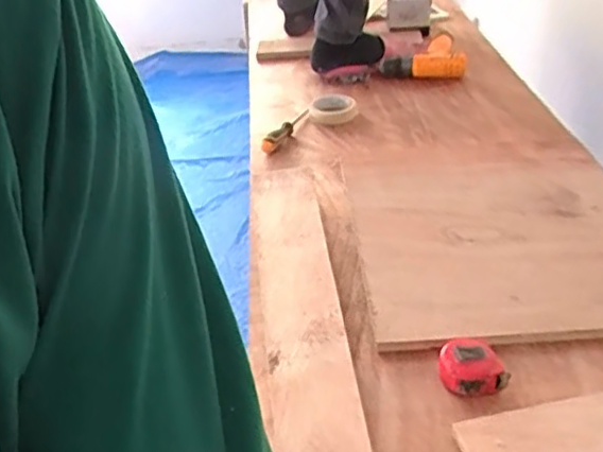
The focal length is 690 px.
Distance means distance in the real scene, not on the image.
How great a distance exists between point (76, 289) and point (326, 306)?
658 millimetres

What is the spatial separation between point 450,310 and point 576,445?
23.6 centimetres

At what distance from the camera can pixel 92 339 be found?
257 mm

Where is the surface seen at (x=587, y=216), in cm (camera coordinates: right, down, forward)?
(40.8, -1.3, 100.4)

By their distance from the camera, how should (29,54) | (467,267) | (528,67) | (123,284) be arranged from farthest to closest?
(528,67)
(467,267)
(123,284)
(29,54)

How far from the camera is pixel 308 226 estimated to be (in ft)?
3.325

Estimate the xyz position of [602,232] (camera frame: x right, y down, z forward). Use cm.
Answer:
(42.0, 1.0, 98.3)

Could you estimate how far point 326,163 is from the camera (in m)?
1.250

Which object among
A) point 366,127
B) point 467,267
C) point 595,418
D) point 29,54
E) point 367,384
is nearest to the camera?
point 29,54

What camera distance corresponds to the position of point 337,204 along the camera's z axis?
3.709 ft

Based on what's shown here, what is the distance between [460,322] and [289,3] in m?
1.187

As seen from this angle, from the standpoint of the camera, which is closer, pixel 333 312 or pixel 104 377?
pixel 104 377

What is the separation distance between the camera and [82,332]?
25.2 cm

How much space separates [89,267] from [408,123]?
1.161 meters

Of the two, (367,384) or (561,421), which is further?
(367,384)

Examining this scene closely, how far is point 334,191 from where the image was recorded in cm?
116.6

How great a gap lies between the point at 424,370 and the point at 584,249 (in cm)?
30.3

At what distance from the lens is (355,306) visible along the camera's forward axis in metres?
0.925

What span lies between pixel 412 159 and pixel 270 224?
29.8 cm

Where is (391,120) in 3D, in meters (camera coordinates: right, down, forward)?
(0.179, -0.212, 1.387)

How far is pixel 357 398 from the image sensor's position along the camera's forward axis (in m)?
0.770

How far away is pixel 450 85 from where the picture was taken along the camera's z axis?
144.2cm

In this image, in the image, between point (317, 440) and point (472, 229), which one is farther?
point (472, 229)
